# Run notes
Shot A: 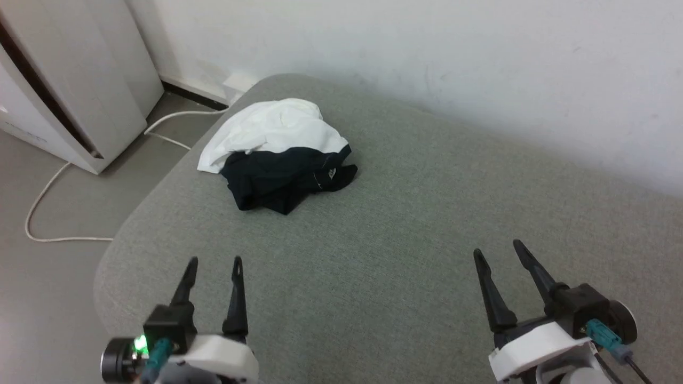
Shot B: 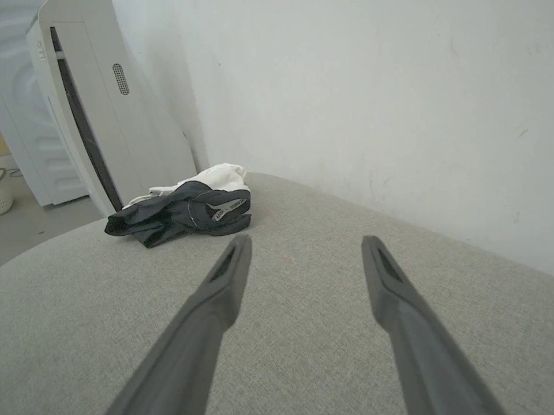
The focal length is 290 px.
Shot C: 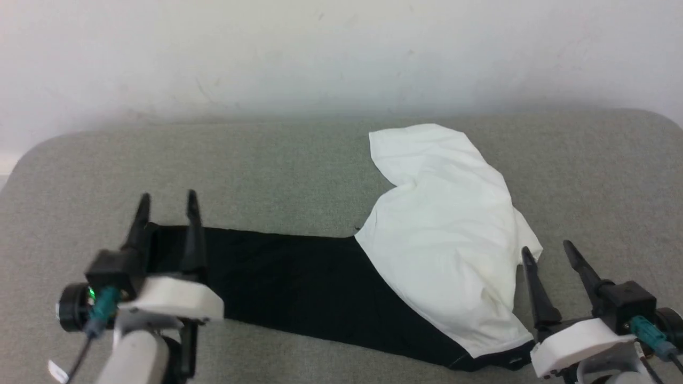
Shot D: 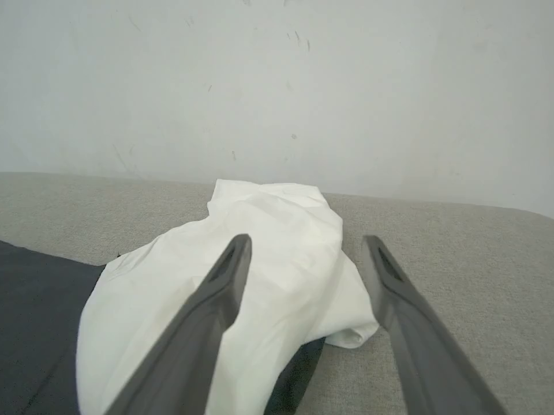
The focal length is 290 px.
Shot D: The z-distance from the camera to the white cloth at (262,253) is 23.4 cm.
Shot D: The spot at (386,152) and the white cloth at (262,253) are 38.3 cm apart.
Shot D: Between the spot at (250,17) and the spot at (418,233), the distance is 41.3 cm.
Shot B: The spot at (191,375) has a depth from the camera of 6.3 cm.
